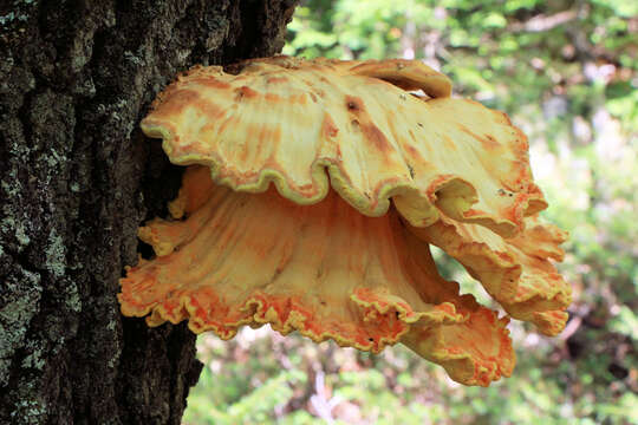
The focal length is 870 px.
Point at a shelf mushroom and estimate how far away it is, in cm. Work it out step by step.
Location: (345, 213)
Edge pixels: (147, 135), (561, 255)
Size in pixels = √((561 - 147)² + (255 - 135)²) = 431 px
True size ≈ 26.0 cm
Depth = focal length × true size / size in pixels = 870 × 26.0 / 431 = 52.5 cm
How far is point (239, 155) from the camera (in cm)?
48.5
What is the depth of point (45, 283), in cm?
50.6
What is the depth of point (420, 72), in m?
0.573
